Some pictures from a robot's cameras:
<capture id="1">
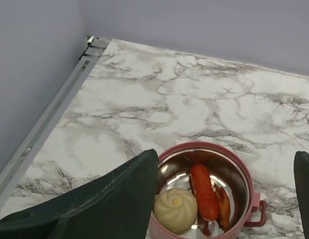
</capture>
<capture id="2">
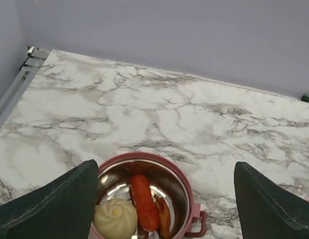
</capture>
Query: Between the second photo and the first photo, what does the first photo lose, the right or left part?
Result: right
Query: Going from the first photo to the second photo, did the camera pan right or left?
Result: right
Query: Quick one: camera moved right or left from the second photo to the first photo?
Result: left
